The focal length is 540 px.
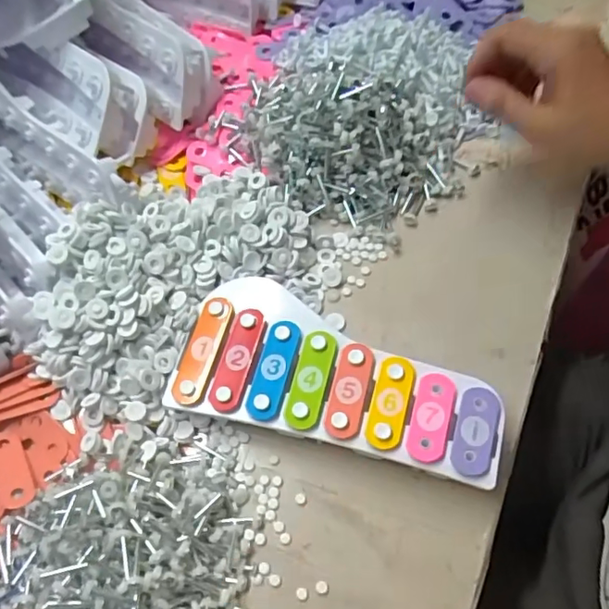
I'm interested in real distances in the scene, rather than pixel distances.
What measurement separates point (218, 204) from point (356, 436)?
216 mm

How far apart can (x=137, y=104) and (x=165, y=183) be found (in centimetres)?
6.8

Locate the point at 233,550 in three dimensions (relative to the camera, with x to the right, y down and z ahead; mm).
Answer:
(-47, 165, 344)

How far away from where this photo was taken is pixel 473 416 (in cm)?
35.2

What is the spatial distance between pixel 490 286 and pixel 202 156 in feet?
0.898

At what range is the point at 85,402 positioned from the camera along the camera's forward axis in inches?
14.98

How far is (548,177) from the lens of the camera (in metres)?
0.494

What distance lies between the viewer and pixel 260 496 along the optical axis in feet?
1.208

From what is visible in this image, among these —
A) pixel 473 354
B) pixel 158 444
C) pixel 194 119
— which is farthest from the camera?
pixel 194 119

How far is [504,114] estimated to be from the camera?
0.417m

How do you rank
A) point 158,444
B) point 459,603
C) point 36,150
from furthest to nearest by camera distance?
point 36,150 > point 158,444 > point 459,603

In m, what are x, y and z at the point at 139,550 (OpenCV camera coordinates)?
(-0.105, 0.157, 0.321)

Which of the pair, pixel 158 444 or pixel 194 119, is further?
pixel 194 119

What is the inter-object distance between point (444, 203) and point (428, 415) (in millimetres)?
210

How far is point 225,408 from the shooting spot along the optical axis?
36.6 cm

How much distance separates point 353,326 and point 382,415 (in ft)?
0.320

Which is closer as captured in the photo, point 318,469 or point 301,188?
point 318,469

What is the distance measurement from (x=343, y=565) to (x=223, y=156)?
1.181 ft

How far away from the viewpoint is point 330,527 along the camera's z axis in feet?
1.169

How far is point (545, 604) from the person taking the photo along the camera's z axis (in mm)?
392

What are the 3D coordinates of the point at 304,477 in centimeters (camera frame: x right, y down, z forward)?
(-0.1, 12.3, 37.4)

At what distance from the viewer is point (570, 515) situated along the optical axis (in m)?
0.420

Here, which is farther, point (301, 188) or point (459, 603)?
point (301, 188)
